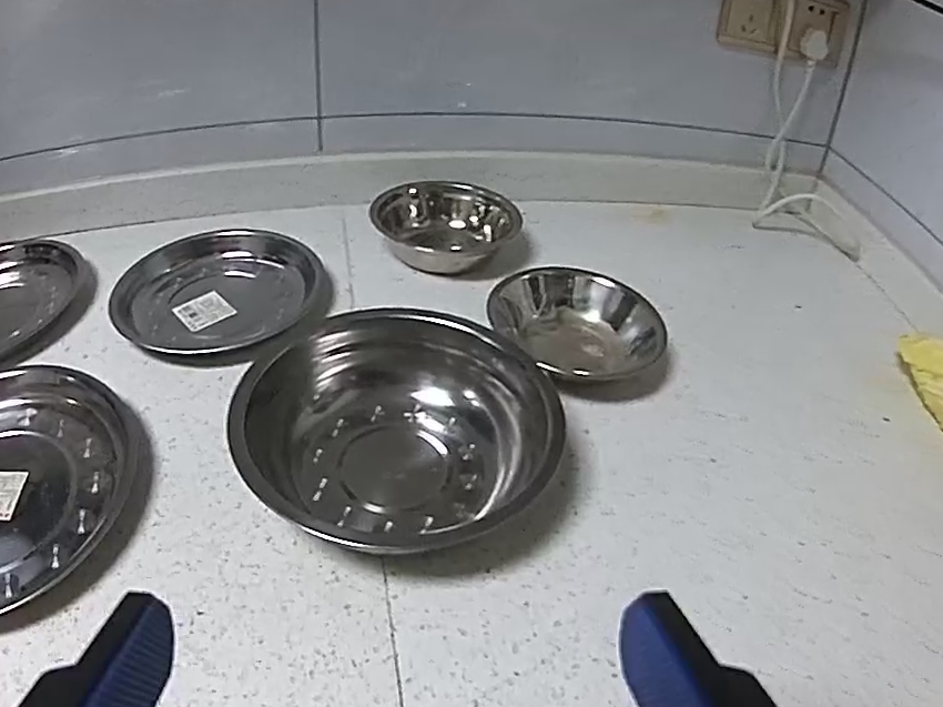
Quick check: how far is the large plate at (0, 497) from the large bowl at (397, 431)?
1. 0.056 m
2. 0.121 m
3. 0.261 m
3
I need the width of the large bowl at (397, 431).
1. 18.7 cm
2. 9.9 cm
1
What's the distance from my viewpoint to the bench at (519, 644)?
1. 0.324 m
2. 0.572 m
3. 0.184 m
1
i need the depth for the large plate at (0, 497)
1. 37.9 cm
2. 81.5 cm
1
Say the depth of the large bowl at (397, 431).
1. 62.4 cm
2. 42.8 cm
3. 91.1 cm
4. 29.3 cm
2
